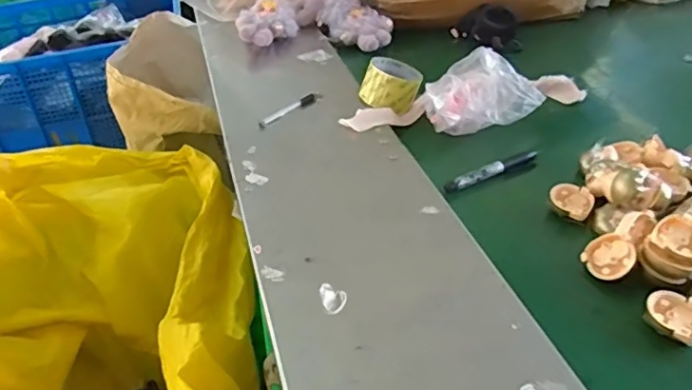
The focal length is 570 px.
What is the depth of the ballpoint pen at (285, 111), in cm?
90.4
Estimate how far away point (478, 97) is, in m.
0.796
